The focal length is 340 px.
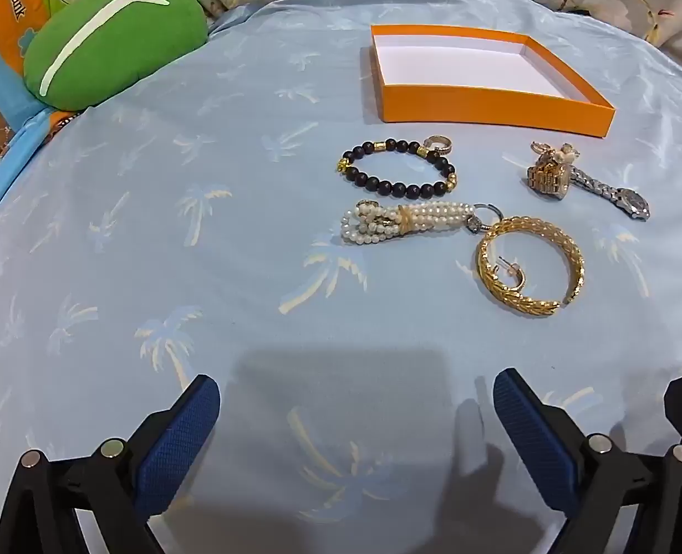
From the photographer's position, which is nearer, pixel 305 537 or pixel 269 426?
pixel 305 537

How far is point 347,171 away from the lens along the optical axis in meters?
0.200

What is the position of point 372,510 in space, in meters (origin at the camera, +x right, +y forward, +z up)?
(0.011, 0.103, -0.085)

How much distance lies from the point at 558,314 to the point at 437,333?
0.201ft

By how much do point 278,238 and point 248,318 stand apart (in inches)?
1.93

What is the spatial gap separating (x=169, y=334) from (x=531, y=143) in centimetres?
26.9

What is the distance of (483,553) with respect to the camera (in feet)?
0.280

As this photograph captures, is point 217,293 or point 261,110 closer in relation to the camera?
point 217,293

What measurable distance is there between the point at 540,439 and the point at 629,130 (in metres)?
0.340

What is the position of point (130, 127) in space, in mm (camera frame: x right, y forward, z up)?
(-239, 304, 167)

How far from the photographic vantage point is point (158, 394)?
0.137 metres

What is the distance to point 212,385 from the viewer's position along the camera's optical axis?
10.9 cm

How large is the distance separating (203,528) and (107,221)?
0.218 meters

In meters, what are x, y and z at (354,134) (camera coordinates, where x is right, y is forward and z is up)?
(0.009, 0.232, 0.103)

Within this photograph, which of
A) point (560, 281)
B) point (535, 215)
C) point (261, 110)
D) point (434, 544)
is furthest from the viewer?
point (261, 110)

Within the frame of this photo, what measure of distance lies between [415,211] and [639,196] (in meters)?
0.175

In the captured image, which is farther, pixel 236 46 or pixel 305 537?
pixel 236 46

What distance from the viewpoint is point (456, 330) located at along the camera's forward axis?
141 millimetres

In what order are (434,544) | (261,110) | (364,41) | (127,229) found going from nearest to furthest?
(434,544) < (127,229) < (261,110) < (364,41)

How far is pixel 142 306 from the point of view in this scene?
166mm

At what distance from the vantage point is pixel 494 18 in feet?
1.239

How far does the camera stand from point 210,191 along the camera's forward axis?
0.698 feet

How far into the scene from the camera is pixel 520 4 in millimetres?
366
